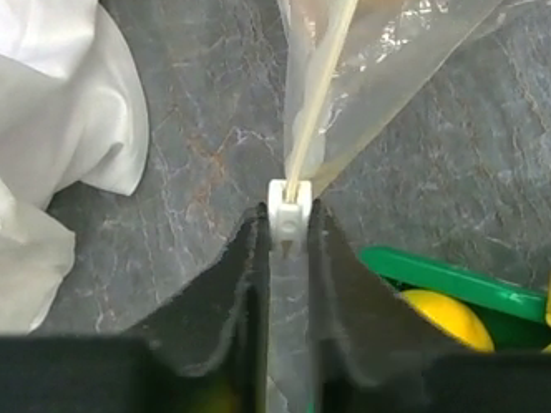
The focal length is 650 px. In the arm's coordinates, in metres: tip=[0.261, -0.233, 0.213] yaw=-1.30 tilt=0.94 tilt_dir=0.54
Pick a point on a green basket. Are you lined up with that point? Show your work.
Green basket: pixel (508, 310)
Where the gripper would land if lowered straight down: (426, 181)
Gap right in the picture ~ 0.042 m
Gap up in the picture ~ -0.050 m
Picture right, in the arm's axes = (cos(yaw), sin(yaw)) = (cos(-1.30), sin(-1.30)) = (0.267, -0.964)
Picture up, in the arm's axes = (-sin(yaw), cos(yaw)) = (0.964, 0.267)
Move = gap right * picture right + gap up * picture up = 0.042 * (0.267, -0.964) + (-0.050) * (0.964, 0.267) = (-0.037, -0.054) m
Goal = tip + move = (0.261, -0.233) + (-0.037, -0.054) = (0.224, -0.287) m
Length of the move = sqrt((-0.037)**2 + (-0.054)**2) = 0.065 m
Lined up (within 0.02 m)? 0.065 >= 0.02, so no
